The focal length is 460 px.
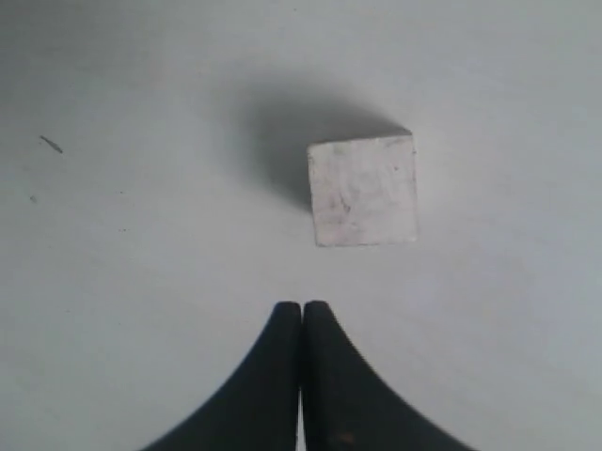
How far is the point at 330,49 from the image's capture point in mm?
204

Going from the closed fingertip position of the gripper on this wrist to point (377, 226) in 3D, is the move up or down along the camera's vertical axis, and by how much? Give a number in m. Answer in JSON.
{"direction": "up", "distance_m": 0.025}

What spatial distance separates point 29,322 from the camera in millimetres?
272

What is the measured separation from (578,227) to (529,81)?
0.215ft

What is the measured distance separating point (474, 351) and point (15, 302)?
252 mm

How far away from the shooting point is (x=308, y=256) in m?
0.228

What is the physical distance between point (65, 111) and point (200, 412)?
0.211m

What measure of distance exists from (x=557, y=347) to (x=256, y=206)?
153mm

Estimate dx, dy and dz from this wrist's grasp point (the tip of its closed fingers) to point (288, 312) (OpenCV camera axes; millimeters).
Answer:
(-2, -8, -12)

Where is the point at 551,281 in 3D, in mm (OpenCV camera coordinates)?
(111, 32, 206)

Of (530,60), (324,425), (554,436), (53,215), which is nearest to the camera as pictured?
(324,425)

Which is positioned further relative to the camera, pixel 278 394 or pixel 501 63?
pixel 501 63

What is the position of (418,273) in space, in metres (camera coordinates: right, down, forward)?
(0.056, 0.031, 0.218)

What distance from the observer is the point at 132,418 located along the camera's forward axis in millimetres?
271

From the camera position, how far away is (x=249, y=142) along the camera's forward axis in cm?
22.1

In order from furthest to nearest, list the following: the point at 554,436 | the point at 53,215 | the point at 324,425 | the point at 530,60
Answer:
1. the point at 53,215
2. the point at 554,436
3. the point at 530,60
4. the point at 324,425

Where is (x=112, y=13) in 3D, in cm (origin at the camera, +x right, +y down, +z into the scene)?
(-8.8, -9.1, 22.0)

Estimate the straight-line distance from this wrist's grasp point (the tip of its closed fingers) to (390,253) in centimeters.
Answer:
10.8

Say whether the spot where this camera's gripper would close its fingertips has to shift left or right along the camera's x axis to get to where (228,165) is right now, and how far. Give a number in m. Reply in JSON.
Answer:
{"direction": "left", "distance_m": 0.034}

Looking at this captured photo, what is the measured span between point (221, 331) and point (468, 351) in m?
0.124

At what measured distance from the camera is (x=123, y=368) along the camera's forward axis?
26.5 centimetres

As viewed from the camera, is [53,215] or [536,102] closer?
[536,102]

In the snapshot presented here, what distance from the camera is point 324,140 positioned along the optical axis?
0.214m

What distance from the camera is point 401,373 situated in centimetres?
23.0

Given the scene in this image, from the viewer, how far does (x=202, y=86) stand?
220mm

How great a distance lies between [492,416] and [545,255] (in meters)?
0.084
